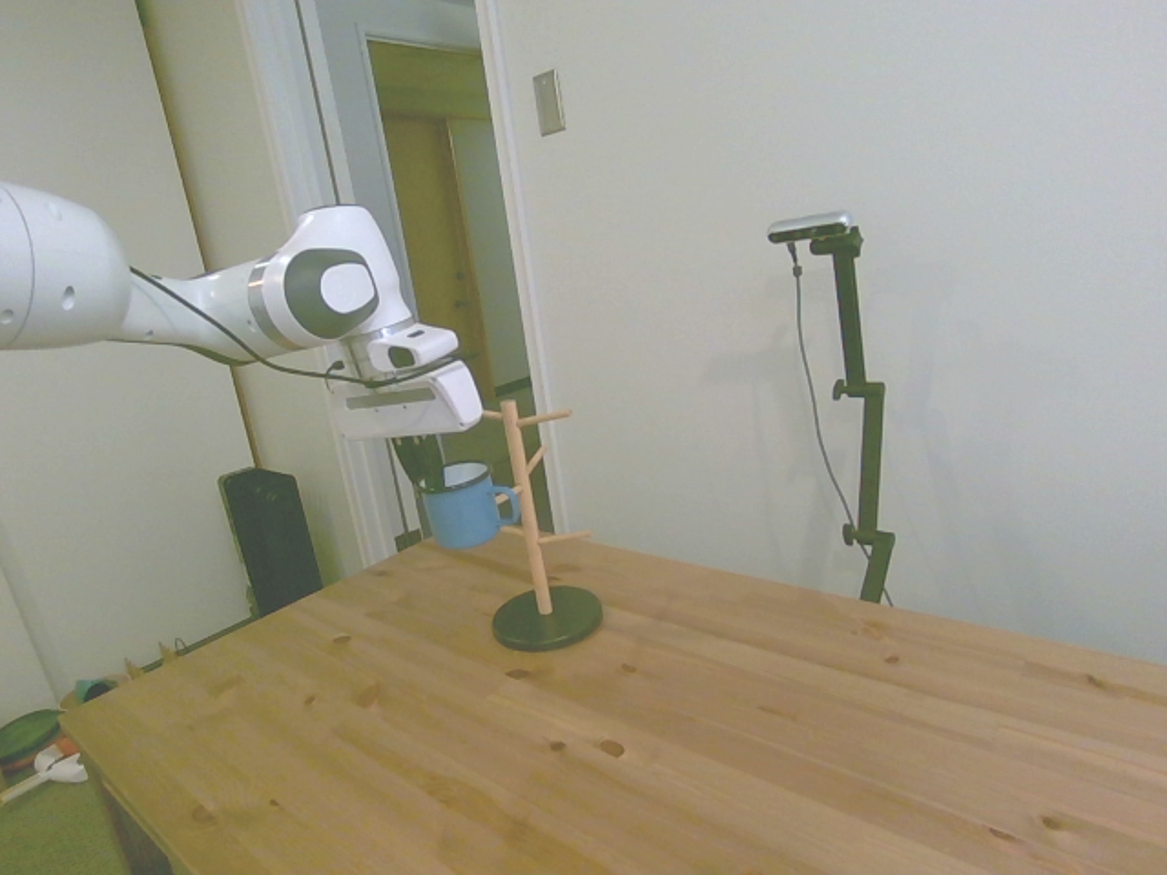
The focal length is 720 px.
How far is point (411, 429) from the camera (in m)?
0.806
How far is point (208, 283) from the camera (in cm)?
69.7
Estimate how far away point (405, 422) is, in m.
0.804
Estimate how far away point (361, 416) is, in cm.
83.5
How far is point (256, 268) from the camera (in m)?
0.671
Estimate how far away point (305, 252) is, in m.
0.665
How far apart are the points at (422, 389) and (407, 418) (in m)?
0.045
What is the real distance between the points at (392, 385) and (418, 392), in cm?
3.3
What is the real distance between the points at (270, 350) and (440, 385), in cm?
16.7
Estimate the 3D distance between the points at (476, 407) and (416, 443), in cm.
9.4
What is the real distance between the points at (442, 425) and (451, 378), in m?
0.057
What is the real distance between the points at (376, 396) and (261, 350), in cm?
13.9
